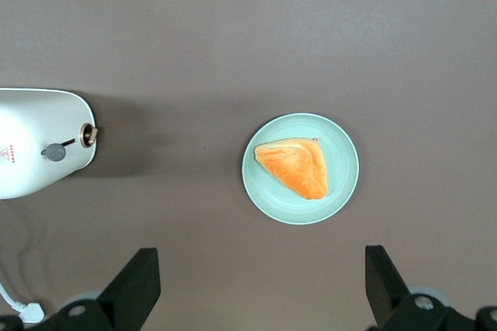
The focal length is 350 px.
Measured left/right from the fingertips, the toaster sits 32.0 centimetres left.
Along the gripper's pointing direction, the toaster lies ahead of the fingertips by 28.6 centimetres.
